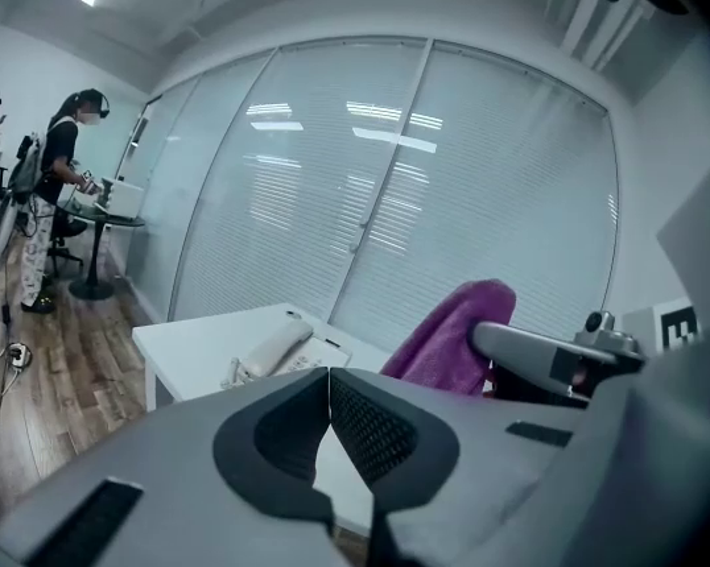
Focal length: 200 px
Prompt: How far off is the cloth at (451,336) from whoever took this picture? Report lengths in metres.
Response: 0.145 m

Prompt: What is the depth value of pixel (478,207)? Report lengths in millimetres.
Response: 684 mm

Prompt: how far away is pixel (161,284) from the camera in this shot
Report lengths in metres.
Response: 1.123 m

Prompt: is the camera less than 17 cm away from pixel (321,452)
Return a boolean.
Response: False

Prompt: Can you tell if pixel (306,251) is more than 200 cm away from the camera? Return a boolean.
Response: False

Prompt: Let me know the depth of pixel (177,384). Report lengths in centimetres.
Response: 22.9 cm

